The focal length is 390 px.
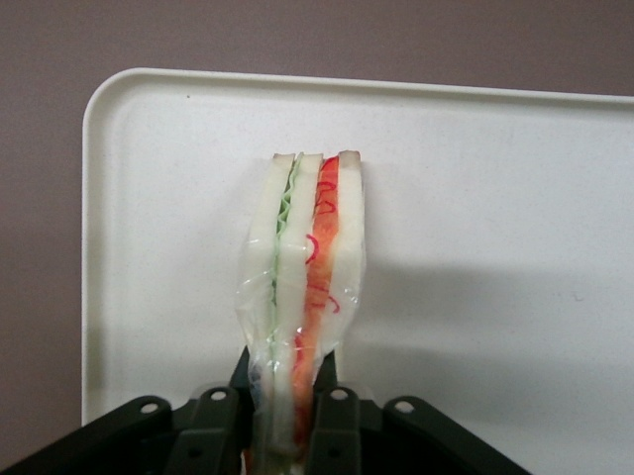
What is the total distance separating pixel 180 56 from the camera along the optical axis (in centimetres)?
21.4

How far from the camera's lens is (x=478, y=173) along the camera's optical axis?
210mm

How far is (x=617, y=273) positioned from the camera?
21.1cm

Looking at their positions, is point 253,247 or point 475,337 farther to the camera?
point 475,337

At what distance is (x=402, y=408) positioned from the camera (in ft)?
0.353

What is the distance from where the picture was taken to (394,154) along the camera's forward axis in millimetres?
211

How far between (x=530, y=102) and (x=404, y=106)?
0.067 m

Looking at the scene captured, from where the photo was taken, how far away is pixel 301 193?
6.34 inches

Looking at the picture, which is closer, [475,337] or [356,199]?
[356,199]

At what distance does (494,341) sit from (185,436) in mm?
183

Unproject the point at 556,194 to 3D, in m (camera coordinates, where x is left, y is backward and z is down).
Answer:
(-0.130, -0.209, -0.026)

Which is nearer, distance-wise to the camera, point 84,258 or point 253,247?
point 253,247

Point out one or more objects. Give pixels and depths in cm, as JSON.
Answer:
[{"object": "sandwich", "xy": [302, 287], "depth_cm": 13.5}, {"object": "cream tray", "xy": [495, 198], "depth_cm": 21.1}]

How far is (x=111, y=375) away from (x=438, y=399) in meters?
0.196

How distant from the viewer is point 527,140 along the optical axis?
207 mm

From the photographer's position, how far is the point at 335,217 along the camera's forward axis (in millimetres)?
152

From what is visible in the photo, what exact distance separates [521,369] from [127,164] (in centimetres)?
25.5

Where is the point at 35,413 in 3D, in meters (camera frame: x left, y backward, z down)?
(0.179, -0.241, 0.108)
